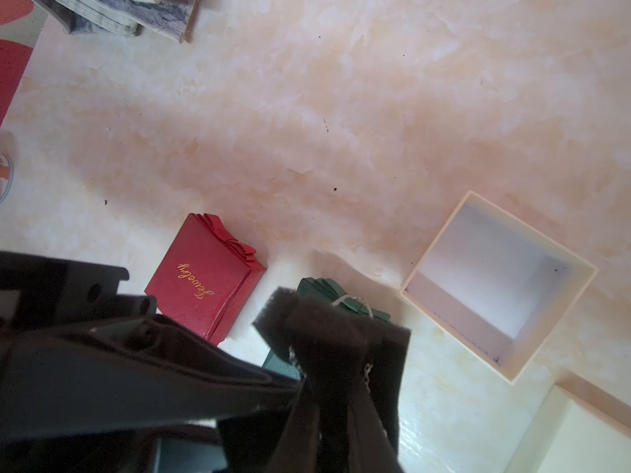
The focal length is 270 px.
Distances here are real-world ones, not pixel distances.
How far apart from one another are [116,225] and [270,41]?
0.269 m

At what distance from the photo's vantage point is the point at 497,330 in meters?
0.190

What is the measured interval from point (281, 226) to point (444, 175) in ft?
0.494

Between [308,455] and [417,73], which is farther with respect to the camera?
[417,73]

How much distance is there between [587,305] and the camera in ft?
0.571

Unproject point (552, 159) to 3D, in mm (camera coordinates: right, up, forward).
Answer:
(178, 54, 188)

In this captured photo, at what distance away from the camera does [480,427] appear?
7.45 inches

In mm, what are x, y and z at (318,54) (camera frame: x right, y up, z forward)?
(4, 171, 261)

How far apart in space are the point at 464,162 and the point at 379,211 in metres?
0.076

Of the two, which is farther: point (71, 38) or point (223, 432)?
point (71, 38)

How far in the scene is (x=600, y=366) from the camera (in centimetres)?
16.9

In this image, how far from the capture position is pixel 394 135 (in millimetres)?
228

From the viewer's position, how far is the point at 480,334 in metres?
0.194

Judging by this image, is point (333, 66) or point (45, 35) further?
point (45, 35)

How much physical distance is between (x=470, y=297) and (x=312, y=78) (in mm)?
235

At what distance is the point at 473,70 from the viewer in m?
0.211

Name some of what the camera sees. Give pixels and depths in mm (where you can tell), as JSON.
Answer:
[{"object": "red jewelry box", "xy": [202, 287], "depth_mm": 237}, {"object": "thin silver necklace", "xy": [352, 300]}, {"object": "cream lift-off lid jewelry box", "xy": [498, 282], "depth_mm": 193}]

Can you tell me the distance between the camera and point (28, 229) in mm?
387
